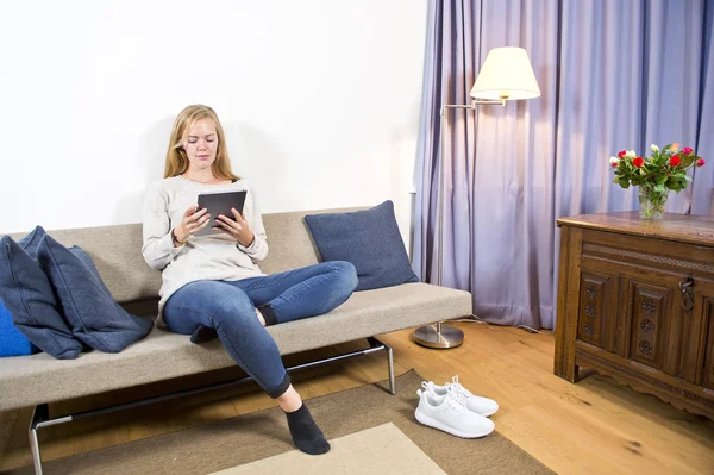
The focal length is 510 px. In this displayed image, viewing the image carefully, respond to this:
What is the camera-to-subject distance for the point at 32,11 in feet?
6.51

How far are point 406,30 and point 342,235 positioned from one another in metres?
1.24

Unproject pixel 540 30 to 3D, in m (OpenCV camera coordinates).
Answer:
(0.94, -1.05, 2.60)

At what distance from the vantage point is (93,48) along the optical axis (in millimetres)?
2090

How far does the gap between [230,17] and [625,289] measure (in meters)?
2.01

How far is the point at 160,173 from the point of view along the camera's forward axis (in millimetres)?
2264

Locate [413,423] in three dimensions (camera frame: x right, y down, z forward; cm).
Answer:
(20, 65, 179)

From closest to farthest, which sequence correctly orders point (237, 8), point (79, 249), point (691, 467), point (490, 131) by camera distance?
point (691, 467), point (79, 249), point (237, 8), point (490, 131)

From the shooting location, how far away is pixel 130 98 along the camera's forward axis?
2.17 metres

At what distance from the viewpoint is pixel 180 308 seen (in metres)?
1.70

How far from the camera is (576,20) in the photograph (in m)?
2.47

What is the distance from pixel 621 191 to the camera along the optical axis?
2.46 m

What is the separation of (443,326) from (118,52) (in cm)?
200

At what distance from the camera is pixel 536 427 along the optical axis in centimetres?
175

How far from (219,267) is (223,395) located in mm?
547

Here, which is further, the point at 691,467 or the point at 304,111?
the point at 304,111

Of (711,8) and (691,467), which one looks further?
(711,8)

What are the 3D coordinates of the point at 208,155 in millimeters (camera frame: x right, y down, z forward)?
(-593, -329, 2041)

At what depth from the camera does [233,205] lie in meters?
1.84

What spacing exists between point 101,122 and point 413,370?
1694 millimetres

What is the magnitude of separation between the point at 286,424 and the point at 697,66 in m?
2.20

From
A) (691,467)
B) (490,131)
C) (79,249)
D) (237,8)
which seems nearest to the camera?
(691,467)

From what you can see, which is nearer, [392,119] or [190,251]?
[190,251]
